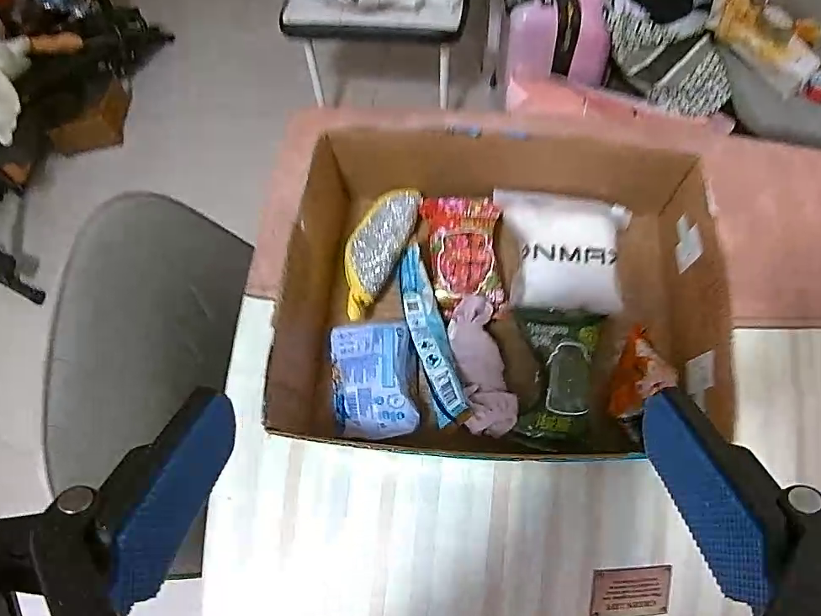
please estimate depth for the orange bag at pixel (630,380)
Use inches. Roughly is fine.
15

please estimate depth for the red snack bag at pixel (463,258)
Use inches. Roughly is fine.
18

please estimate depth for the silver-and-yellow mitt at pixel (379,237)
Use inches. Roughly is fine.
18

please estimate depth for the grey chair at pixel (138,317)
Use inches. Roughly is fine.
17

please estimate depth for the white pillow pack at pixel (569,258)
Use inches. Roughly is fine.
17

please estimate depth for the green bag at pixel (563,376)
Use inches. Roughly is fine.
15

